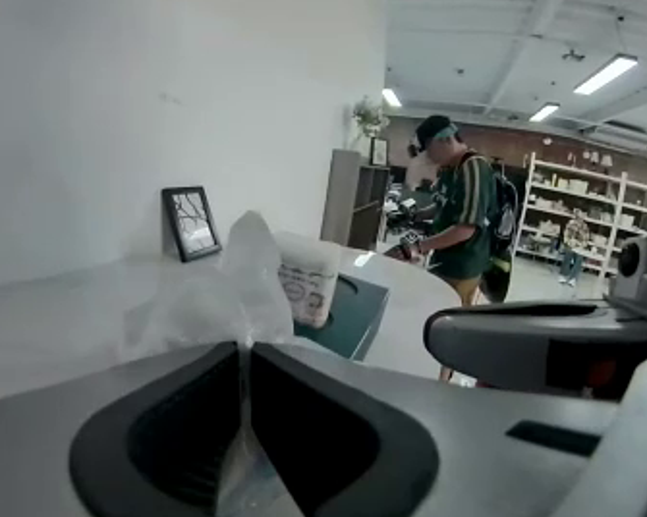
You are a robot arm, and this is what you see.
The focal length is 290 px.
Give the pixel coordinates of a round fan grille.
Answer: I don't see any round fan grille in this image.
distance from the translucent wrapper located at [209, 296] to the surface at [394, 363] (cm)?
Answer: About 32.4 centimetres.
